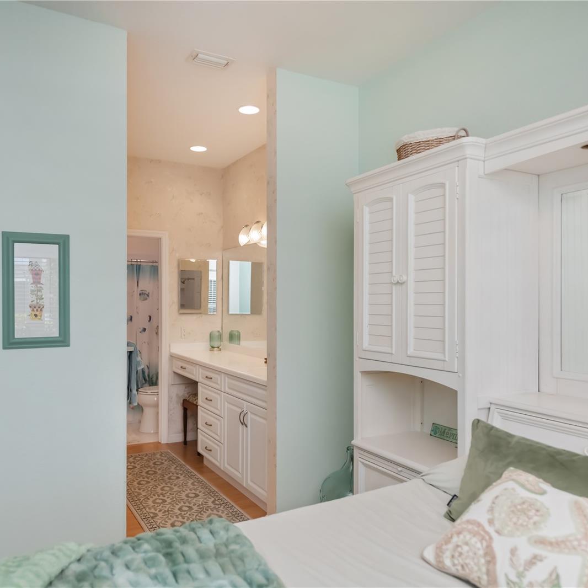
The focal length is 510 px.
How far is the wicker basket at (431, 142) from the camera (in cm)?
238.9
